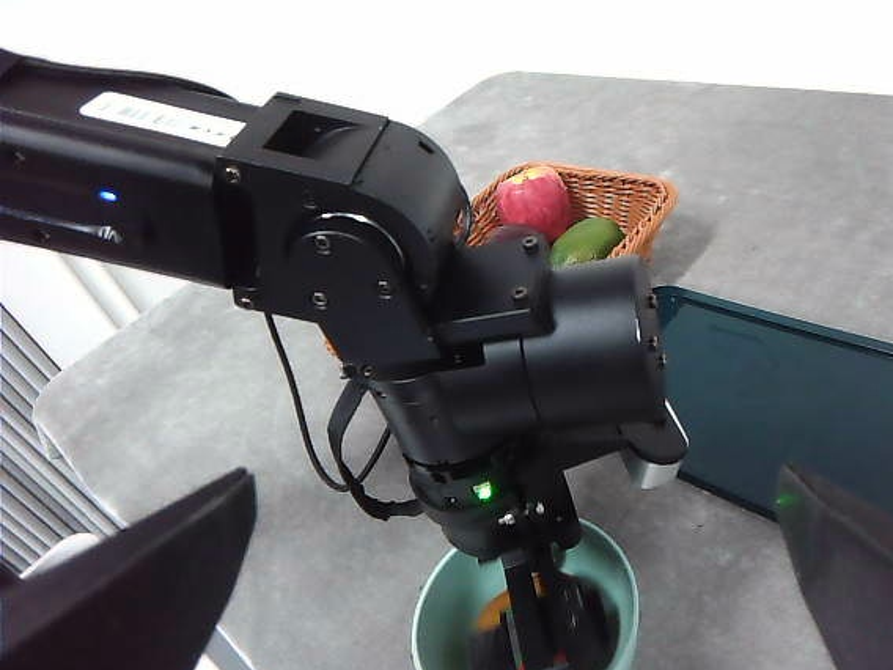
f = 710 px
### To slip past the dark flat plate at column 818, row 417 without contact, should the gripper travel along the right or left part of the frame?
left

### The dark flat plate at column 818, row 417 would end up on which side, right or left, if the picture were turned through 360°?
right

